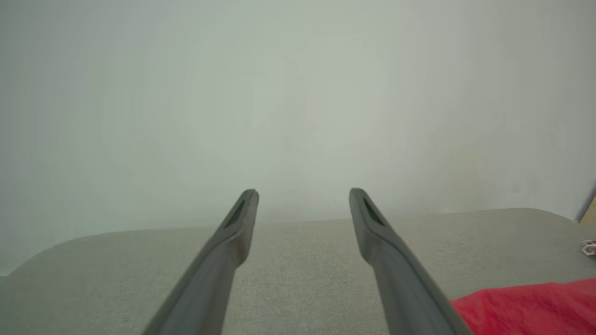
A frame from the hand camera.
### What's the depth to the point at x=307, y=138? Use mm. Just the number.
605

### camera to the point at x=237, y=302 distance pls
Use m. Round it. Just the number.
0.24

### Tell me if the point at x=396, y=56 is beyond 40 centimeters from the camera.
Yes

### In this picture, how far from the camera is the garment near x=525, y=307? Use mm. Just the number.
195

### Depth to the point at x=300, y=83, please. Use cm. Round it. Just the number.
56

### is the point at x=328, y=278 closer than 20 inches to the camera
Yes

